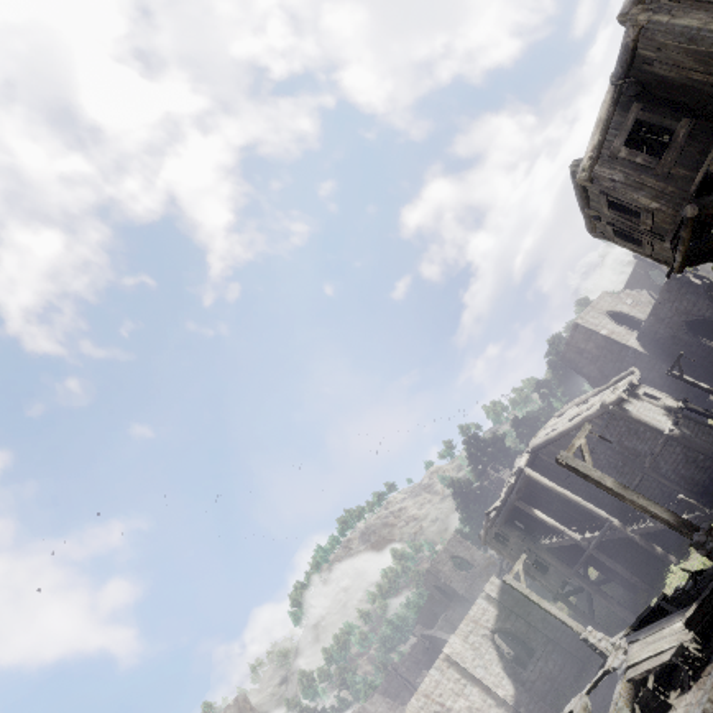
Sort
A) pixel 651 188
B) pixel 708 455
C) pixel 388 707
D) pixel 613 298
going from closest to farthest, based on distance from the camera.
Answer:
pixel 651 188
pixel 708 455
pixel 613 298
pixel 388 707

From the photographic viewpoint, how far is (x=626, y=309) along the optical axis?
141 ft

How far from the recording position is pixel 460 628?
33.6m

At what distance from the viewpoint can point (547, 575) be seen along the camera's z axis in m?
30.7

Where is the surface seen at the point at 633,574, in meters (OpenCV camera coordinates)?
(15.26, 12.01, 27.30)

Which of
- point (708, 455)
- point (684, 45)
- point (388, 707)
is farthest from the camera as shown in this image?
point (388, 707)

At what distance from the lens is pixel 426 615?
7105cm

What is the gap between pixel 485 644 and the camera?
1289 inches

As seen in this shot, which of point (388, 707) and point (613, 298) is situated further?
point (388, 707)

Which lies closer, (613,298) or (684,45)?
(684,45)

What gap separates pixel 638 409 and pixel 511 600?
619 inches

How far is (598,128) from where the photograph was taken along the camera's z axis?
13.9 meters

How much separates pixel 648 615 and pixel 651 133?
13212 mm

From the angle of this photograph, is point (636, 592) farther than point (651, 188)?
Yes

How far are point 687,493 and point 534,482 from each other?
837cm

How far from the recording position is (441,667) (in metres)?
32.1

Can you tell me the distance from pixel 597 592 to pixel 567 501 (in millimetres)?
5339

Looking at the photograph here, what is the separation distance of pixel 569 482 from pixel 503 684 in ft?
44.6

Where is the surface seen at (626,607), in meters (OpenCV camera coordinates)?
(16.55, 15.33, 30.09)

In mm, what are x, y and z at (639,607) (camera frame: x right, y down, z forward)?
(16032, 14168, 27798)

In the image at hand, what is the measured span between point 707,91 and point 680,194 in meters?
2.13

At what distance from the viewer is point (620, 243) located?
1742 cm

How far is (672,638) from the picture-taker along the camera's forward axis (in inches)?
450
